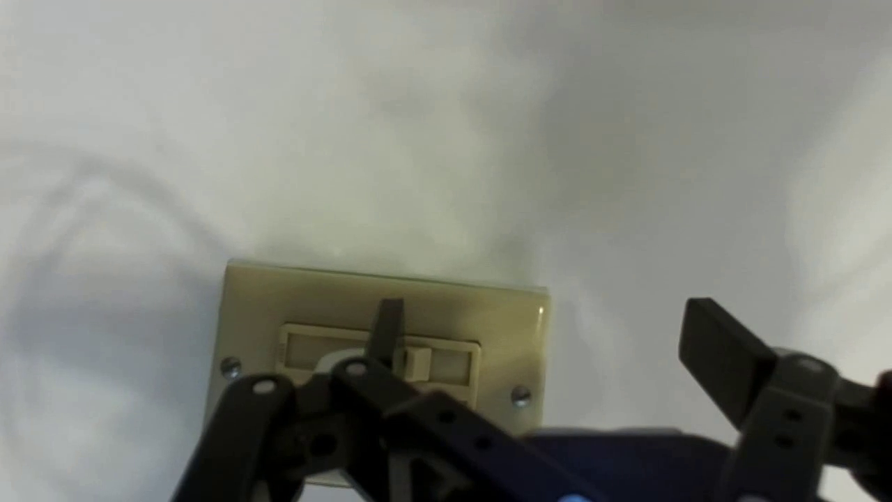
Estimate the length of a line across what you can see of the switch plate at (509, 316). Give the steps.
True size: about 11.4 cm
Edge pixels: (215, 341), (544, 371)
Size in the image = sqrt((544 - 215)^2 + (371 - 341)^2) = 330 px
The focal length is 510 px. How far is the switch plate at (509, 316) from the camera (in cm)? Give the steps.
Depth = focal length * true size / size in the image = 510 * 11.4 / 330 = 17.6 cm
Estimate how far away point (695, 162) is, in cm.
21.5
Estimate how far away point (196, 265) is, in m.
0.21
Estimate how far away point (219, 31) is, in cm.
21.4
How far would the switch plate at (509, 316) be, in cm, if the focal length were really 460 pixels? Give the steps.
Depth = focal length * true size / size in the image = 460 * 11.4 / 330 = 15.9 cm
